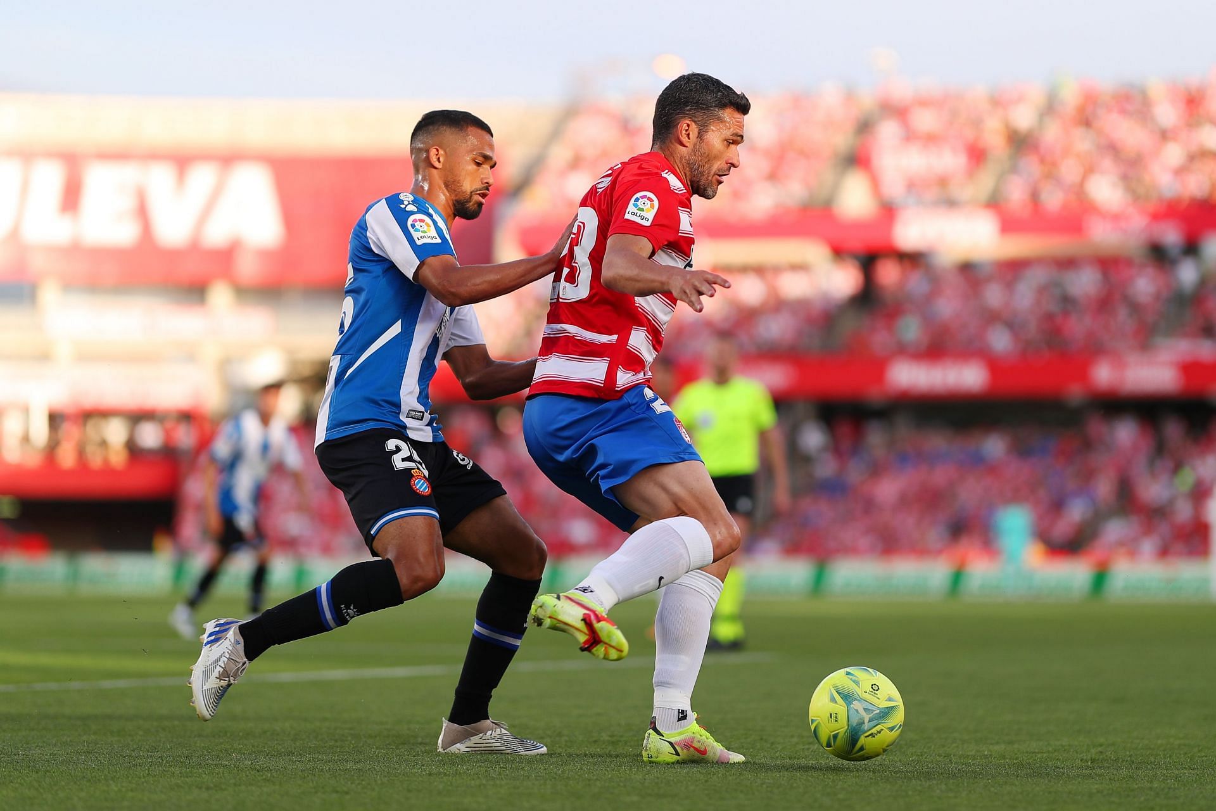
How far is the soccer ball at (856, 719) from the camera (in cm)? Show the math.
Edge pixels: (808, 713), (904, 713)
Actual size: about 29.8 cm
Size in the image = 904 - 808 = 96 px
Focal length: about 3110 px
Distance from the camera = focal length * actual size / size in the image = 3110 * 29.8 / 96 = 965.4 cm
